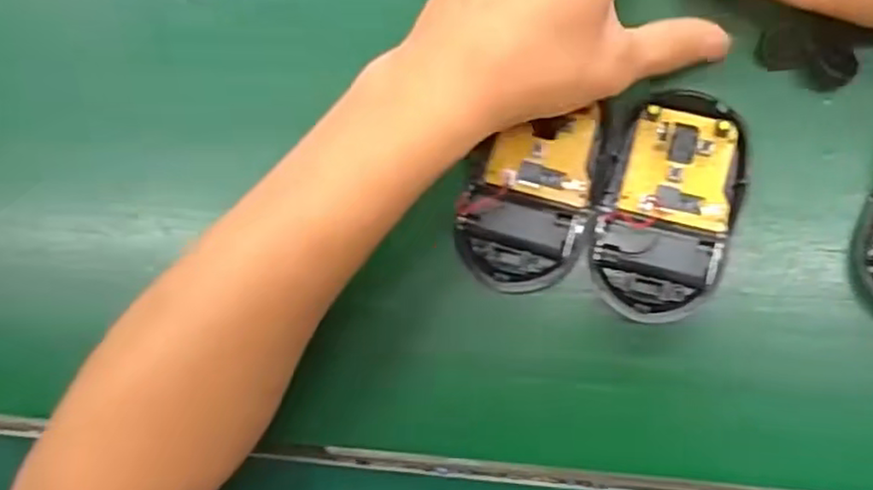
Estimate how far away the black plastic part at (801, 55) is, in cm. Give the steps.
Endpoints: (761, 34), (857, 73)
Actual size ≈ 4.4 cm
Size in pixels = √((857 - 761)² + (73 - 34)²) = 104 px
Focal length ≈ 680 px
Distance = focal length × actual size / size in pixels = 680 × 4.4 / 104 = 28.8 cm
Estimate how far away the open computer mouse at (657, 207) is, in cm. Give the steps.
Endpoints: (702, 93), (638, 323)
Actual size ≈ 10.2 cm
Size in pixels = √((702 - 638)² + (323 - 93)²) = 239 px
Distance = focal length × actual size / size in pixels = 680 × 10.2 / 239 = 29.0 cm
